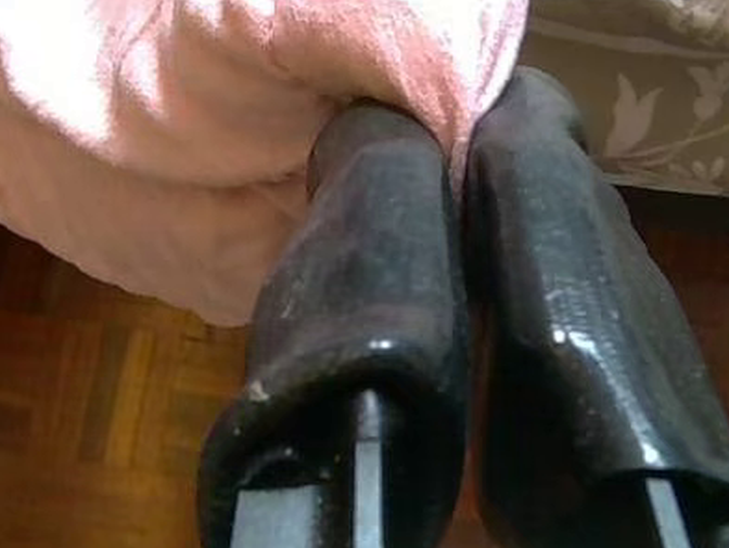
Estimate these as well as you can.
The picture puts the spot at x=238, y=75 at a depth of 89 mm.
Seen from the camera, the spot at x=344, y=6 lies at a depth of 72 mm.
As for the spot at x=607, y=19 and the spot at x=425, y=2, the farther away is the spot at x=607, y=19.
The spot at x=89, y=383 is at a depth of 773 mm.
The distance from the camera to the spot at x=247, y=32 is 82 mm.
The spot at x=89, y=383 and the spot at x=607, y=19 are 621 mm apart.
